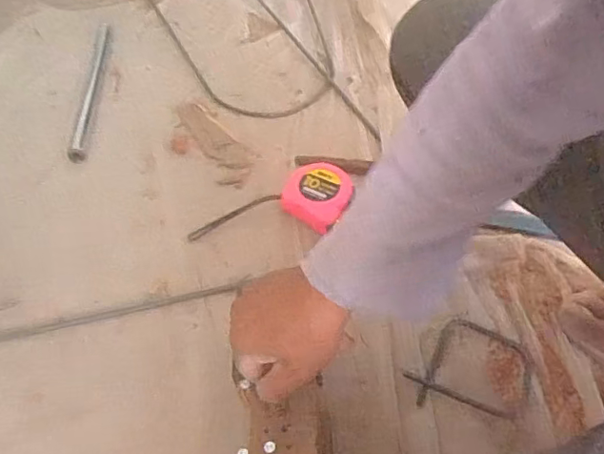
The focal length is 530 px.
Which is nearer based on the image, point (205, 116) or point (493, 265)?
point (493, 265)

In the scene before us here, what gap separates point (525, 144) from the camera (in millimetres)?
317

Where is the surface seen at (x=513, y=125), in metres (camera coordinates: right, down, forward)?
(0.122, -0.059, 0.308)

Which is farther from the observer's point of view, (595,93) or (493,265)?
(493,265)

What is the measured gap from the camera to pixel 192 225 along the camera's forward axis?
0.692 m

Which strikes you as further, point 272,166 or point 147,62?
point 147,62

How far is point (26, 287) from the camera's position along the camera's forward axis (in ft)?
2.034

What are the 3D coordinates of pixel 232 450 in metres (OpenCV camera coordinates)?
(-0.068, 0.220, 0.524)

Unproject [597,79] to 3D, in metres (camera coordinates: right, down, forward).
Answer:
(0.159, -0.079, 0.286)

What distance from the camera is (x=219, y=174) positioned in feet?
2.467

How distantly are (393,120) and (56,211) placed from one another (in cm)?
49.5

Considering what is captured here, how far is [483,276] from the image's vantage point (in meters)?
0.637

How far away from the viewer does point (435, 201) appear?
335 millimetres

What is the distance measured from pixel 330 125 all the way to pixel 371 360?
38.6 centimetres

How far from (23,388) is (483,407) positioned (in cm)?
46.8

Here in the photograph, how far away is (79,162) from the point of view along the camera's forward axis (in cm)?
75.4

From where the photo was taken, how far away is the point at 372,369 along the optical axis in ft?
1.832

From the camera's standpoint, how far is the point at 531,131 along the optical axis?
1.018 feet

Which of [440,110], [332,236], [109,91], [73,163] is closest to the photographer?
[440,110]

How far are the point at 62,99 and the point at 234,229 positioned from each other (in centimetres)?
38.3

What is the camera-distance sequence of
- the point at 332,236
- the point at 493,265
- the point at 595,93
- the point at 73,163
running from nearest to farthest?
1. the point at 595,93
2. the point at 332,236
3. the point at 493,265
4. the point at 73,163

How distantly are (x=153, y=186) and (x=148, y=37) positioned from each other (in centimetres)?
34.0

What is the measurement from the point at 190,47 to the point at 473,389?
720 millimetres
